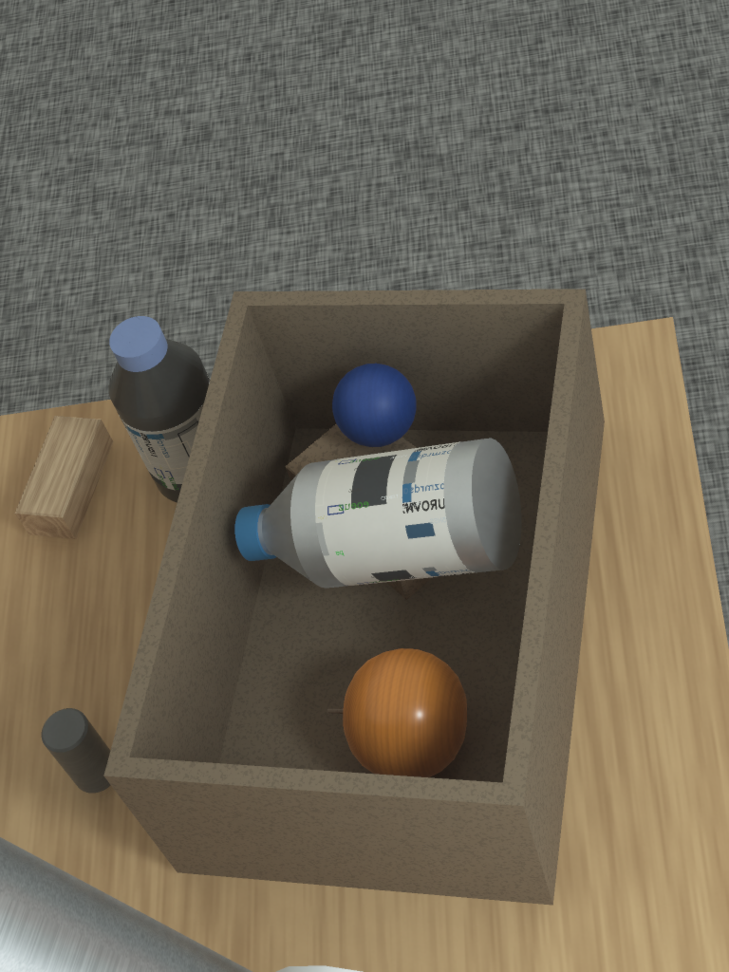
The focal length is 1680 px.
From where the picture was taken, the block @ x=65, y=477 is about 102.6 cm away.
The point at x=593, y=367 lies at roughly 94.6 cm from the camera.
The bottle @ x=392, y=516 has a depth from the camera of 84.7 cm.
The z-distance from the camera to the point at x=451, y=159 is 218.1 cm.
The vector from the ball @ x=374, y=405 to the block @ x=65, y=477 has a length of 21.8 cm.
The segment joining the point at x=483, y=375 and the bottle @ x=392, y=516 has a length of 15.3 cm.
In the comparison between the point at x=522, y=739 and the ball @ x=374, y=405, the closer to the camera is the point at x=522, y=739.
